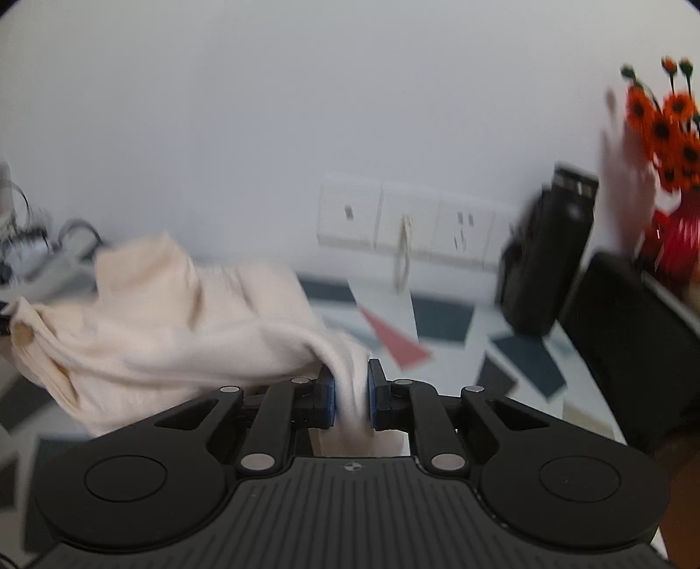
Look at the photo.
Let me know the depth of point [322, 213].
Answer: Point [322, 213] sits about 18.5 inches away.
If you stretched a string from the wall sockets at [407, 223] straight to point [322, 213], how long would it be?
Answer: About 4.9 inches, straight-line.
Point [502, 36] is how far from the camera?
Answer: It's about 12.7 inches away.
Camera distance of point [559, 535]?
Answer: Approximately 1.3 inches.
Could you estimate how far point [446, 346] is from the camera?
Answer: It's 15.4 inches away.
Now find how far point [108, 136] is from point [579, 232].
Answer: Straight line: 30.8 inches.
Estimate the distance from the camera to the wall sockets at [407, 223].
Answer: 18.2 inches from the camera.
